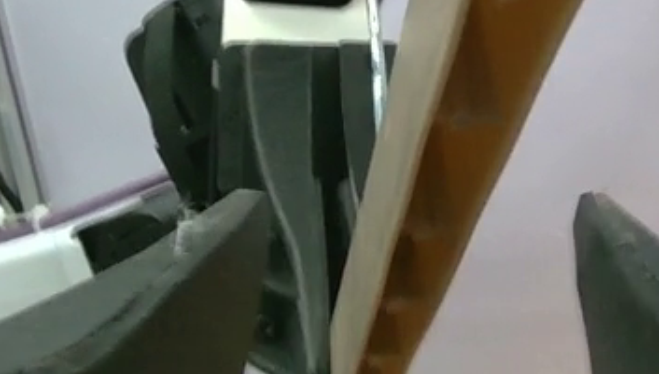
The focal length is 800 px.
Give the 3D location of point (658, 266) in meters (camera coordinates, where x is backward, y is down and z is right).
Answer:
(-0.101, 0.010, 0.043)

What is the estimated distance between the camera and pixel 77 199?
0.795m

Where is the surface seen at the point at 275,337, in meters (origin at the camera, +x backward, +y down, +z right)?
(-0.242, 0.043, -0.014)

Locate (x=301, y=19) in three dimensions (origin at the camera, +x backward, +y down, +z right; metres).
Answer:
(-0.287, -0.060, -0.009)

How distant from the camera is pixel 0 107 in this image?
0.768 meters

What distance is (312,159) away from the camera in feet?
0.813

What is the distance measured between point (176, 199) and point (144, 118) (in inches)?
14.96

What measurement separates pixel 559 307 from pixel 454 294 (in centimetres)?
9.7

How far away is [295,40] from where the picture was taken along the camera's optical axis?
282mm

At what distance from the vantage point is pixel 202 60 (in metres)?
0.344

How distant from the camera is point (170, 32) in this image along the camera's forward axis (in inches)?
13.59

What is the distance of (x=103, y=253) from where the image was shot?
0.403 m

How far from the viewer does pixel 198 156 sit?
0.362 m

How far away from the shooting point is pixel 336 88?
0.861 feet
